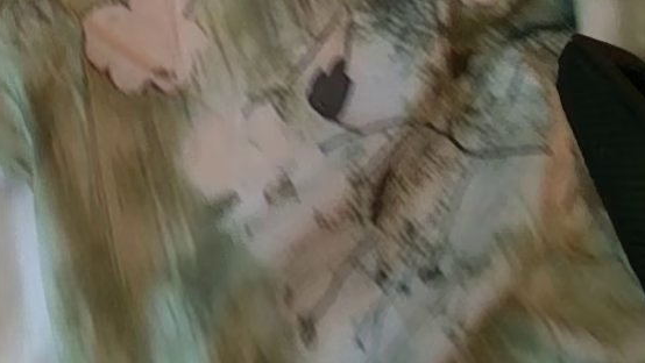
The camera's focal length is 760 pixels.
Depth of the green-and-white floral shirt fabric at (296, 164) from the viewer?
252mm.
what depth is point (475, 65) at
291mm.
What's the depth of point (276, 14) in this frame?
263mm.
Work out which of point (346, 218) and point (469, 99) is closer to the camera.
Point (346, 218).
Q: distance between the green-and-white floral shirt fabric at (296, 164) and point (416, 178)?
46mm.
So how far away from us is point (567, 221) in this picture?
281mm.
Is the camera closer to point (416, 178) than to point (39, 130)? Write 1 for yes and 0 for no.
0
